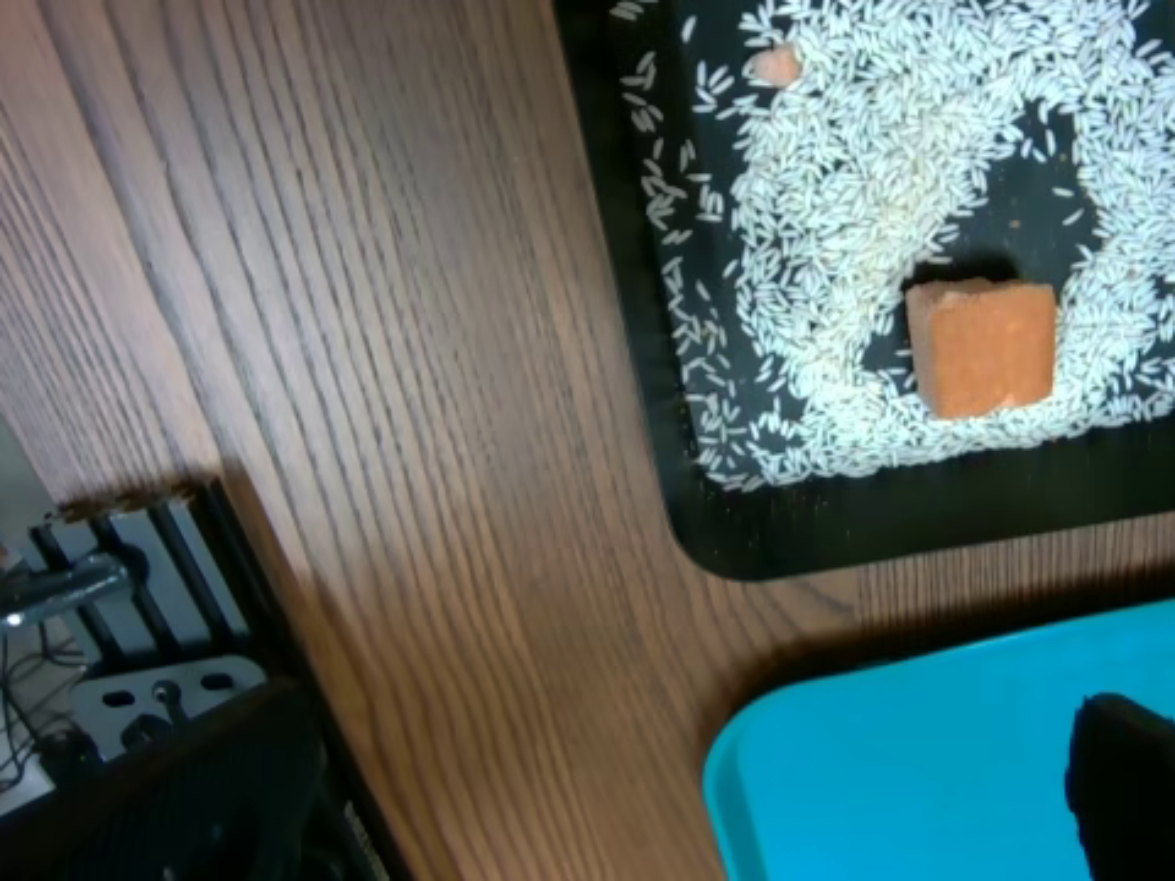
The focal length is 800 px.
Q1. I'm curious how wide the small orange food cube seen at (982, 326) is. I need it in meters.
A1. The width of the small orange food cube seen at (982, 326) is 0.039 m.

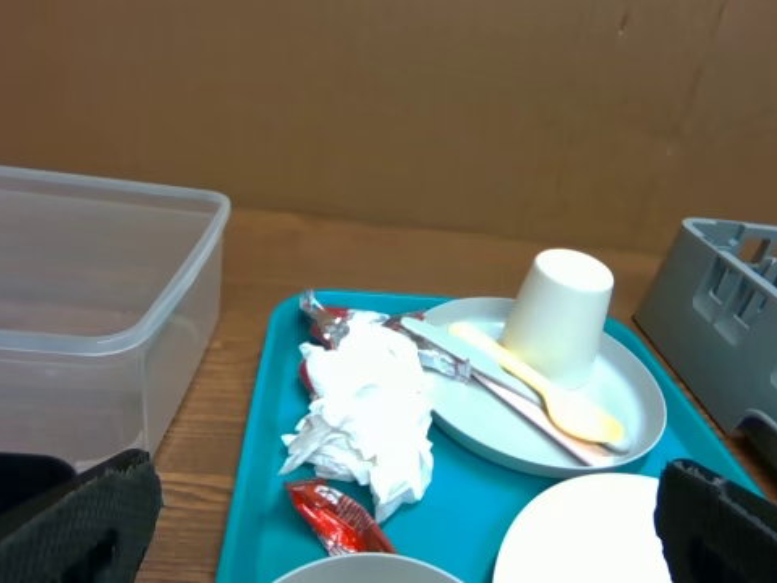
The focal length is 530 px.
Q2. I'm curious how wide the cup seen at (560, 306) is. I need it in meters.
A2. The width of the cup seen at (560, 306) is 0.064 m.

